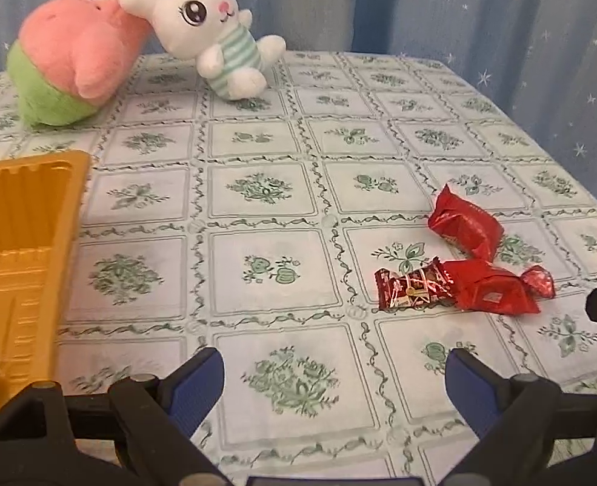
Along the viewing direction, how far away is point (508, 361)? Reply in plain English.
The image puts point (508, 361) at a depth of 26.1 cm.
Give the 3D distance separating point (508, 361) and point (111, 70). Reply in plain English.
From point (508, 361) to point (111, 70) it is 40.0 cm.
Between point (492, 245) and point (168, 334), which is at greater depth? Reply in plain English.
Ranking point (492, 245) and point (168, 334) by depth, the farther comes out as point (492, 245).
